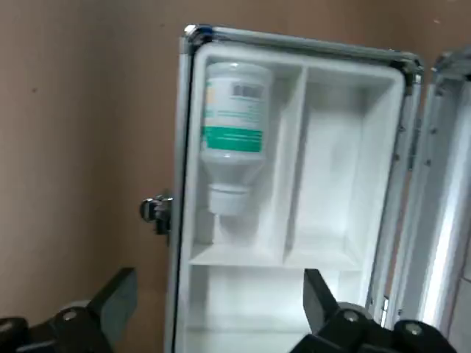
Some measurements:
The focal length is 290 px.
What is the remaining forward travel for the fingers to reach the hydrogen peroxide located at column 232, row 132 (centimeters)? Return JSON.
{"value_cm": 3}
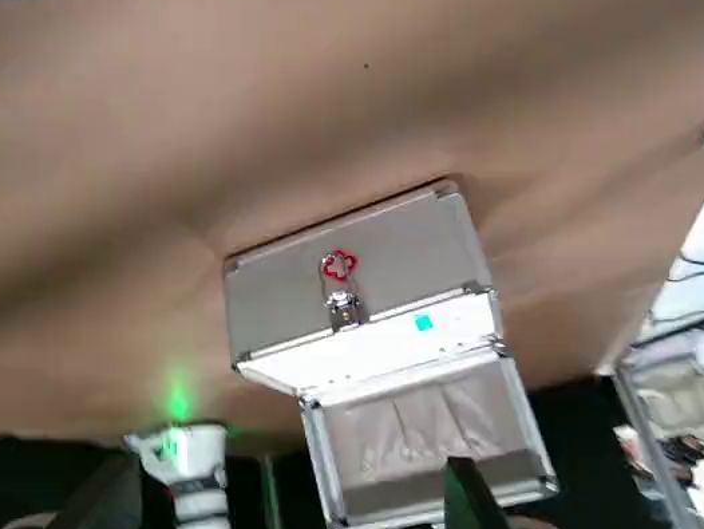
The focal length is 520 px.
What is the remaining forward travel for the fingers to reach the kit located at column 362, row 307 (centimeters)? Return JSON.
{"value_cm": 31}
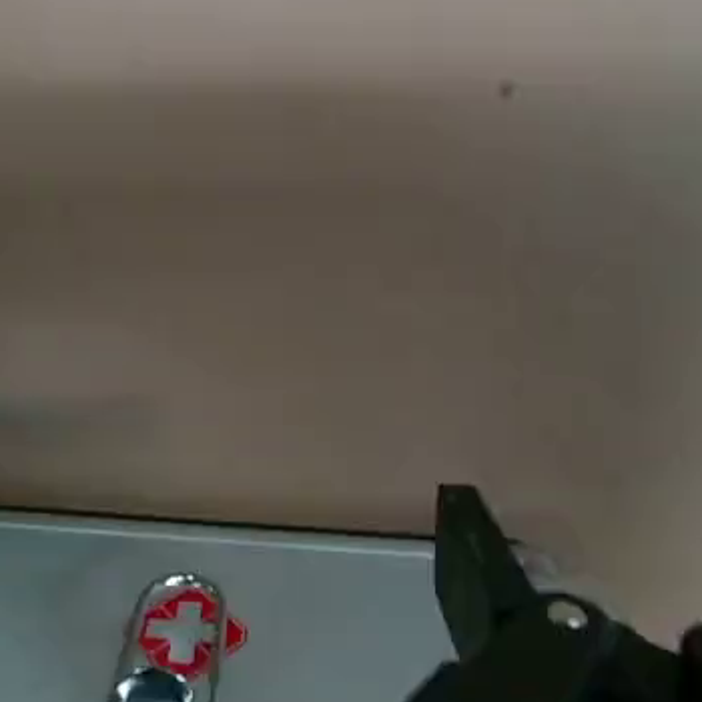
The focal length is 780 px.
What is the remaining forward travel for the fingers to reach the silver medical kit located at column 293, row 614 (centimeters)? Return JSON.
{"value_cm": 7}
